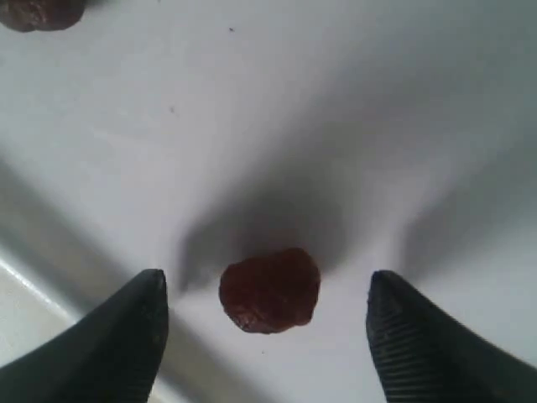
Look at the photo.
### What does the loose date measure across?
approx. 2.9cm

